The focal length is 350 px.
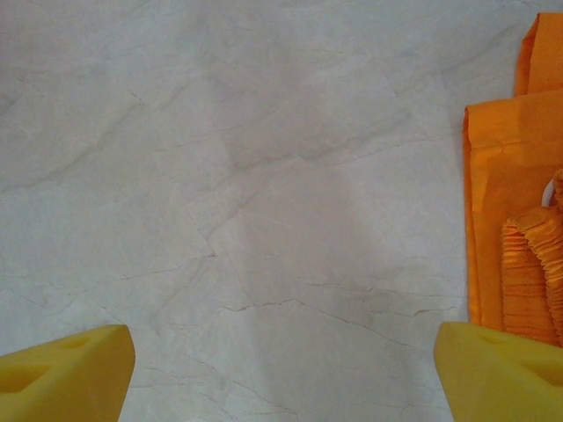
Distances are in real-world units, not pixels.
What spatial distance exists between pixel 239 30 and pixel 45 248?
311 mm

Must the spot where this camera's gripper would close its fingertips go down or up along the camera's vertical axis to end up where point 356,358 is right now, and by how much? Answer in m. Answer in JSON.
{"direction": "down", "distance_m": 0.074}

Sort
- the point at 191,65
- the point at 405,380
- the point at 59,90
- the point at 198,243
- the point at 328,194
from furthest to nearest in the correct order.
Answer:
the point at 59,90 > the point at 191,65 > the point at 198,243 > the point at 328,194 > the point at 405,380

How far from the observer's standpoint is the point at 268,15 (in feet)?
1.082

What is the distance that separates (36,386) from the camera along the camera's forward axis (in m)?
0.062

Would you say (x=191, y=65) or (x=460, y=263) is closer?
(x=460, y=263)

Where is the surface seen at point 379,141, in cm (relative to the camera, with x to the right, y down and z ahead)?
(8.2, -5.7, 27.6)

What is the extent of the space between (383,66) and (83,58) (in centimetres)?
34.5

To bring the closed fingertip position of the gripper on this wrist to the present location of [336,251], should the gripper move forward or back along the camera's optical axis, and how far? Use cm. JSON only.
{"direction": "forward", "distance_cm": 18.0}

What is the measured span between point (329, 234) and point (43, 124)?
0.368 metres

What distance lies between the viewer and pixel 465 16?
0.884ft

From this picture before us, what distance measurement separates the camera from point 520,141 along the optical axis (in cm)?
22.9

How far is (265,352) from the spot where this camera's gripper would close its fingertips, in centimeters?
20.2

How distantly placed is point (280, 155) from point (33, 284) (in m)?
0.306

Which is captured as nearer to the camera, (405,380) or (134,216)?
(405,380)

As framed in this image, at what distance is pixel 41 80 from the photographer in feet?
1.389

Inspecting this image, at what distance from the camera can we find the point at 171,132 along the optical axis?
1.131ft

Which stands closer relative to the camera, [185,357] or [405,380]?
[405,380]

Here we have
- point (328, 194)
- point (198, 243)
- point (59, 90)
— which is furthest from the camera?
point (59, 90)

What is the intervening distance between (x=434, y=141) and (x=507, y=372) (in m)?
0.227

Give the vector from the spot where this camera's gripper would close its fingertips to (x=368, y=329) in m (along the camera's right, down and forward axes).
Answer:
(0.066, 0.052, 0.164)

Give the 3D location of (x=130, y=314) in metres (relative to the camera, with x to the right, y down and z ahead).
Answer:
(-0.139, 0.097, 0.327)

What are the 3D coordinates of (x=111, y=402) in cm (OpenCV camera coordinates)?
(-4.0, 4.6, 8.3)

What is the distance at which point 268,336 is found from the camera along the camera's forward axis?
11.03 inches

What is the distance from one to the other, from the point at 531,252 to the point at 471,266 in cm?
3.7

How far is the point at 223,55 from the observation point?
34.0cm

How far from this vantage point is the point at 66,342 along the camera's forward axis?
8.1 cm
